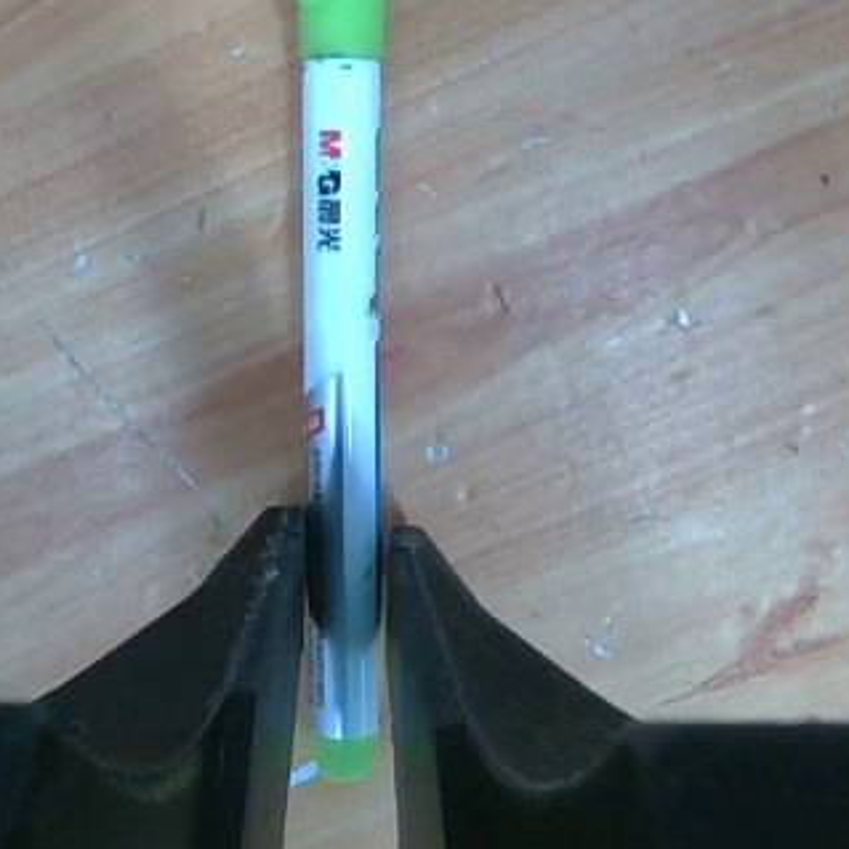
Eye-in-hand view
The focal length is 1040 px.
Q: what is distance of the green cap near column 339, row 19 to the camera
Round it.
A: 13 centimetres
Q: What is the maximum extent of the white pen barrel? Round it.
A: 9 centimetres
